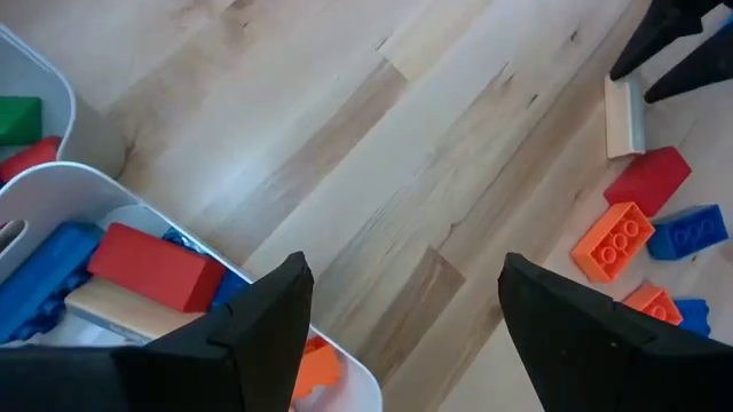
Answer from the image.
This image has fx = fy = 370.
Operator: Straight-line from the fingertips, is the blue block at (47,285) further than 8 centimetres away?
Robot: Yes.
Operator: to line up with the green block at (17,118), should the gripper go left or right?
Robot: Left.
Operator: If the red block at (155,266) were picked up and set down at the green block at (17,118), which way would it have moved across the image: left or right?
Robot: Left.
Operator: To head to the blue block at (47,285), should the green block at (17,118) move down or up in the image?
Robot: Down.
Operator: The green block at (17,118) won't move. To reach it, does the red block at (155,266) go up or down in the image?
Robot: Up.
